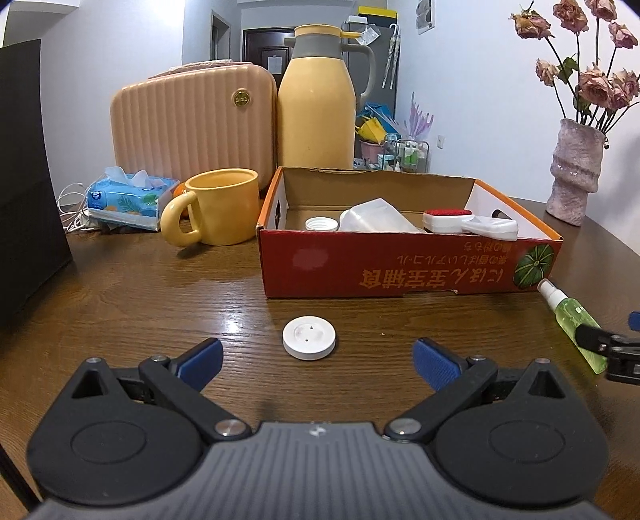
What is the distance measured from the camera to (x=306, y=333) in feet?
0.739

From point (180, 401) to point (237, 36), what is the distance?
4873 millimetres

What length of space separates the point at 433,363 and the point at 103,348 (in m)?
0.253

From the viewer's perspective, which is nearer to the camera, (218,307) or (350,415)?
(350,415)

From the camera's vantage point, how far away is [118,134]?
407mm

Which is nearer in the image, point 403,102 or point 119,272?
point 119,272

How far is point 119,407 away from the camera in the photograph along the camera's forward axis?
0.186 feet

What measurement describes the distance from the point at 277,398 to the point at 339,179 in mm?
341

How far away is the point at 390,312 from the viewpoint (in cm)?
26.2

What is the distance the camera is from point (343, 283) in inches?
10.46

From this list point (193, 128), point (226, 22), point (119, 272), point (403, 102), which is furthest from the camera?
point (226, 22)

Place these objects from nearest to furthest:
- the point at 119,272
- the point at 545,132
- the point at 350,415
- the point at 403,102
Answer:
the point at 350,415 < the point at 119,272 < the point at 545,132 < the point at 403,102

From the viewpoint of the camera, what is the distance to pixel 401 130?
7.092 ft

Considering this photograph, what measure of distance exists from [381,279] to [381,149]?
2.274m

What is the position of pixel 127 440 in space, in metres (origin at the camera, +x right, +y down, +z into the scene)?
(-0.041, 0.037, 0.046)

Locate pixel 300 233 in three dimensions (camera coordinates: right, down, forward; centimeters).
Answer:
(-1.5, -2.7, 23.6)

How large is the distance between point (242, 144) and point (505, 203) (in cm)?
41.7

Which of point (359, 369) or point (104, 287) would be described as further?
point (104, 287)

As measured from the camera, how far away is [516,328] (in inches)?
9.44

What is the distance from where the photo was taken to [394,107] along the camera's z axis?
8.699 feet

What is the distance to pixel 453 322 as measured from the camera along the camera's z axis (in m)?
0.250

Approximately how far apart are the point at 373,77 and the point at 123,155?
0.468 m

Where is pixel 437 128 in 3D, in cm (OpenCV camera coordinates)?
(79.3, -93.3, 174.4)
